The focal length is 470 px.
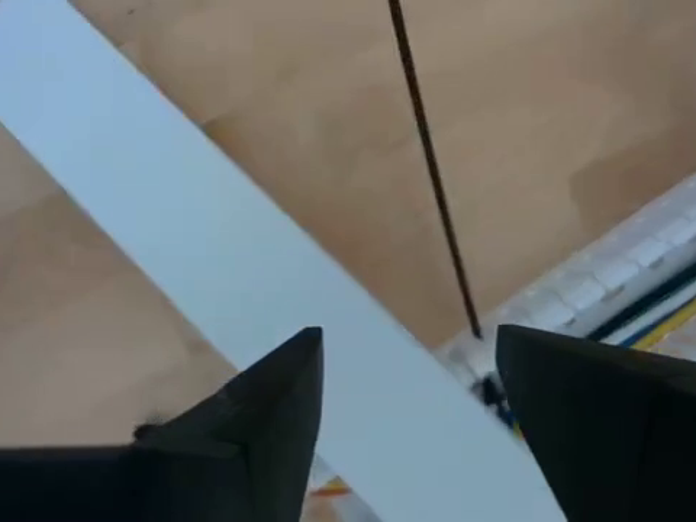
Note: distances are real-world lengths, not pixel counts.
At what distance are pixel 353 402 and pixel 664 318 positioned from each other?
14.3 cm

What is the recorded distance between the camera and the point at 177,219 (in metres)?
0.179

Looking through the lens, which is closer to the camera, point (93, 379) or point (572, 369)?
point (572, 369)

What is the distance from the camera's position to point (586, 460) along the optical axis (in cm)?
7.4

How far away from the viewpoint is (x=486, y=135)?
19.2 cm

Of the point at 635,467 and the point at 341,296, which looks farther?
the point at 341,296

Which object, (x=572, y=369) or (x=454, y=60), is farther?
(x=454, y=60)

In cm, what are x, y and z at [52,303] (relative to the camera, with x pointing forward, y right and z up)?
(20.1, -12.3, -1.8)

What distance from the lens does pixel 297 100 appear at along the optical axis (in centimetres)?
19.6

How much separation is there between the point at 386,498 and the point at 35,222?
0.590 ft

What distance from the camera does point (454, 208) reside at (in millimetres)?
197

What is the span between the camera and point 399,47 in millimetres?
193

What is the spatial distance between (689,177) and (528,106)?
0.262 feet

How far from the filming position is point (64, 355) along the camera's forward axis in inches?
7.97

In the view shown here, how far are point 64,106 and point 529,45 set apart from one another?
183 mm

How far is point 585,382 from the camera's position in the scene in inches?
2.90

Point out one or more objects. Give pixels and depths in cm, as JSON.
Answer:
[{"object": "flat white plastic cover strip", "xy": [216, 276], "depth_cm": 17.9}]

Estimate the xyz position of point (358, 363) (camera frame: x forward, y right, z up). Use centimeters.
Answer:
(18.0, 0.4, -3.9)
